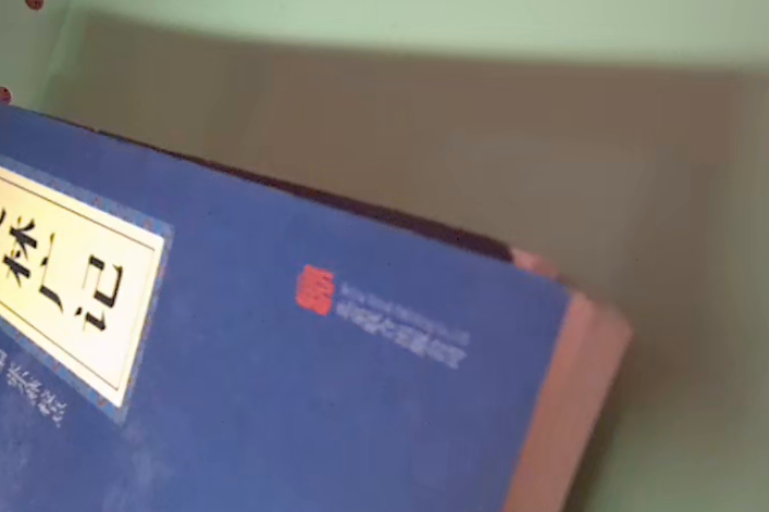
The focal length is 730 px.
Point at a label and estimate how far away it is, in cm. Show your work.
Pixel: (62, 264)
Edges: (26, 337), (78, 191)
Size in pixels = √((78 - 26)² + (337 - 191)²) = 155 px
Actual size ≈ 3.2 cm
Depth = focal length · actual size / size in pixels = 730 · 3.2 / 155 = 15.1 cm
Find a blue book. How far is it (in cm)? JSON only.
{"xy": [250, 400], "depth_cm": 10.8}
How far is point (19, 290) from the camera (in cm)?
16.5
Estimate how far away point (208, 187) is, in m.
0.121
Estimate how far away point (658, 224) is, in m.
0.105
